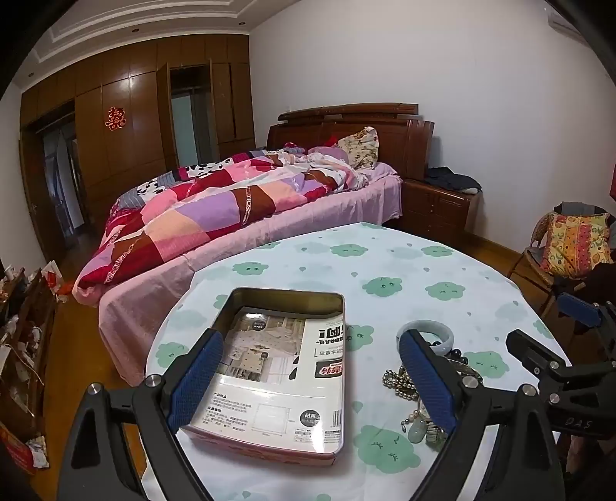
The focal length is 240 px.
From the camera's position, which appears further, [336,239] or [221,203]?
[221,203]

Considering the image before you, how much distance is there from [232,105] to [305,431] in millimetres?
3725

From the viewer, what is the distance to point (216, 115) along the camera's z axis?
2.607 metres

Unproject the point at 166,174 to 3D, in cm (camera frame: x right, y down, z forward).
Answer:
(-126.2, -80.4, 169.3)

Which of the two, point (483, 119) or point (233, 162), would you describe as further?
point (233, 162)

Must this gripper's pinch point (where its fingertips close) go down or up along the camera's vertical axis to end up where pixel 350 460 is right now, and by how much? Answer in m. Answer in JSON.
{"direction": "down", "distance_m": 0.138}

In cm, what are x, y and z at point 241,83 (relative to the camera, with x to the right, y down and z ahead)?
(-103.6, -272.3, 265.2)

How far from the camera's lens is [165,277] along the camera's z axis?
2.370 ft

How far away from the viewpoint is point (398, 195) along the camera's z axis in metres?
1.577

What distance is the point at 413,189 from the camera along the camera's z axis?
59.58 inches

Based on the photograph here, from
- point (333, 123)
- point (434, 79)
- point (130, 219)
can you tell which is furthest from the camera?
point (333, 123)

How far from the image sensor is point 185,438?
6.35 inches

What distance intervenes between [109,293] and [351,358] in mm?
837

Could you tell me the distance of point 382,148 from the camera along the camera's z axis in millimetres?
1667

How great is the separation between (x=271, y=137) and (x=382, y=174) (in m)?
1.743

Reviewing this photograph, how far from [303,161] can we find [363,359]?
156.9 centimetres

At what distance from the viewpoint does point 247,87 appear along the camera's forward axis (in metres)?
2.759

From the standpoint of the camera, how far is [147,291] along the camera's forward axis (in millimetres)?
680

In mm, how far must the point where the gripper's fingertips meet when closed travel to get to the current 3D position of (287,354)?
156

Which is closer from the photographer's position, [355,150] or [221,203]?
[221,203]

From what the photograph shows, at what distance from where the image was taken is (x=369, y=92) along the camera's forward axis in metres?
1.710

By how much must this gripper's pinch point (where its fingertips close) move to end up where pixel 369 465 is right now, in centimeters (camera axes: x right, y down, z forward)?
(5.2, 14.2, 1.9)

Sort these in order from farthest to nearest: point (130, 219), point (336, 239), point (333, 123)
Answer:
point (333, 123)
point (130, 219)
point (336, 239)

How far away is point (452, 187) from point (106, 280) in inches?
76.36

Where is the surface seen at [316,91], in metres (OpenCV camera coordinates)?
(0.066, -1.925, 2.110)

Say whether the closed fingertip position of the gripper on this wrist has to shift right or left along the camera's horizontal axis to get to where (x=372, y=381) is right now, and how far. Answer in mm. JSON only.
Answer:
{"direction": "right", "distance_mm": 68}

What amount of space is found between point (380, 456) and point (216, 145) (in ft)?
11.545
